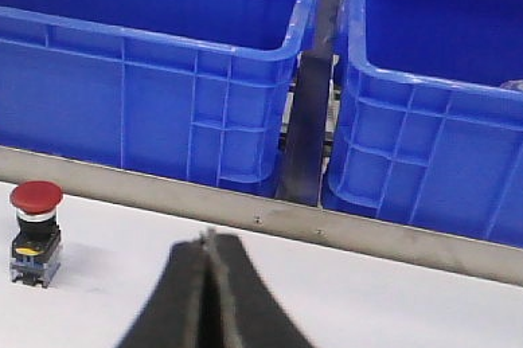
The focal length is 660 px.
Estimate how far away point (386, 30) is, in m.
0.803
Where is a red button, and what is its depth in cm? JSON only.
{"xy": [35, 196], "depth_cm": 49.6}
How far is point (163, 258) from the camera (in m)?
0.562
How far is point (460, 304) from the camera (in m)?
0.544
